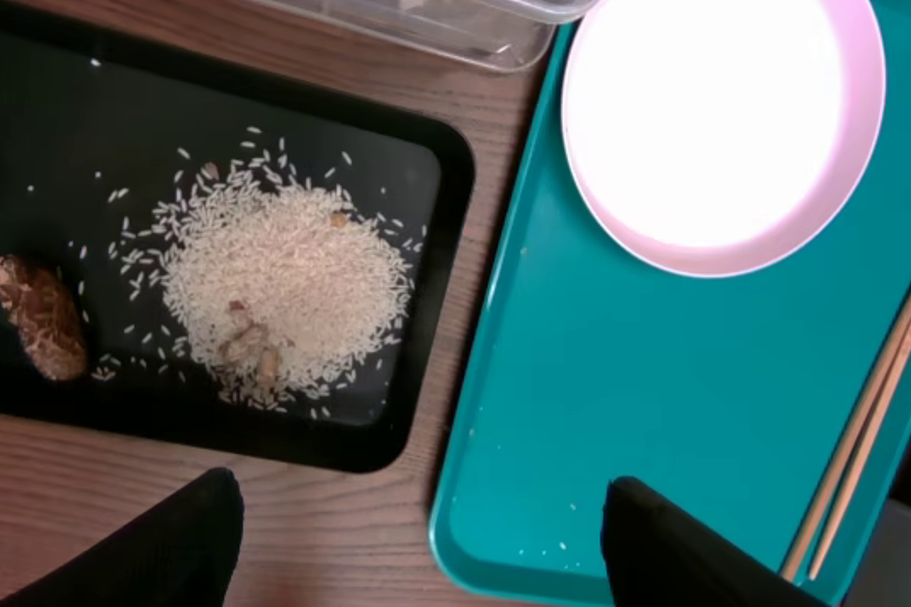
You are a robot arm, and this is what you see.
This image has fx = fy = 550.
Prompt: Toward the teal tray located at <673, 380>: must the black tray located at <51, 113> shift left or right in the frame?
Response: right

Prompt: When the teal tray located at <673, 380> is moved to the black tray located at <51, 113>, is the motion up or down in the image?
Response: up

